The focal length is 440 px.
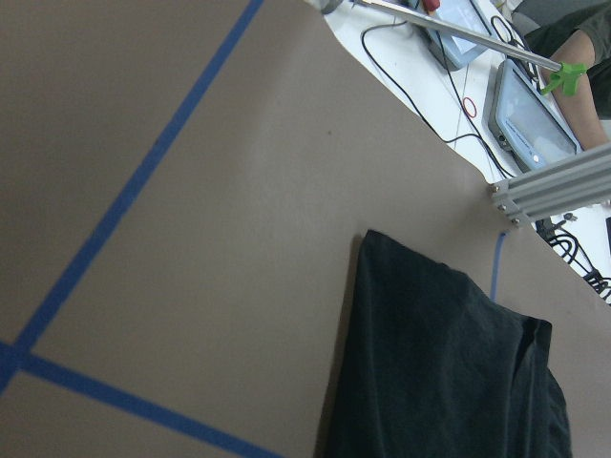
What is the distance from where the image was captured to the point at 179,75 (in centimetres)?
34.1

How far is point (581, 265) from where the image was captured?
920mm

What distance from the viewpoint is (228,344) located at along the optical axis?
30.5 cm

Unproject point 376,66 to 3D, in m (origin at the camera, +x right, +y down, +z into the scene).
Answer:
(0.110, -0.257, 0.689)

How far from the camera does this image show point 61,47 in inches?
11.49

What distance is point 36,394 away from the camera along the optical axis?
233mm

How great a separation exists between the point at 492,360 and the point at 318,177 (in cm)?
27.6

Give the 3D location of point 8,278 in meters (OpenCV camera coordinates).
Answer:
(-0.161, 0.025, 0.239)

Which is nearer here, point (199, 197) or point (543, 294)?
point (199, 197)

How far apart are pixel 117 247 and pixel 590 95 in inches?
47.37

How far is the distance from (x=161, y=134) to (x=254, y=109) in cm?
9.0

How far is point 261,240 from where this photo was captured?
34.5cm

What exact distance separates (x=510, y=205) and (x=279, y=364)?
38.4 centimetres

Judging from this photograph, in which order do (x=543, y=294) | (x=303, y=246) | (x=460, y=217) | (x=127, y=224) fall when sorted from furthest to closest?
(x=543, y=294), (x=460, y=217), (x=303, y=246), (x=127, y=224)

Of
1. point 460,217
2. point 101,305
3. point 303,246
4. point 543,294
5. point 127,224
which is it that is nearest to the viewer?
point 101,305

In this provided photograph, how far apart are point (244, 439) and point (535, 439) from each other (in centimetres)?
35.0

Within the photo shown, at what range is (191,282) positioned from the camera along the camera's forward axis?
11.87 inches

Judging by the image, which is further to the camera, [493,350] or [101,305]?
[493,350]

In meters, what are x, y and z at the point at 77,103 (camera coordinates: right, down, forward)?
(-0.148, -0.083, 0.288)

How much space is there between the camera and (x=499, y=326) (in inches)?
19.66

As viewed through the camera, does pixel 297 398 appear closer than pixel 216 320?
No

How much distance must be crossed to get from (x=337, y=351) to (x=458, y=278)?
0.186 meters

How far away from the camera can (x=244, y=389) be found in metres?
0.303
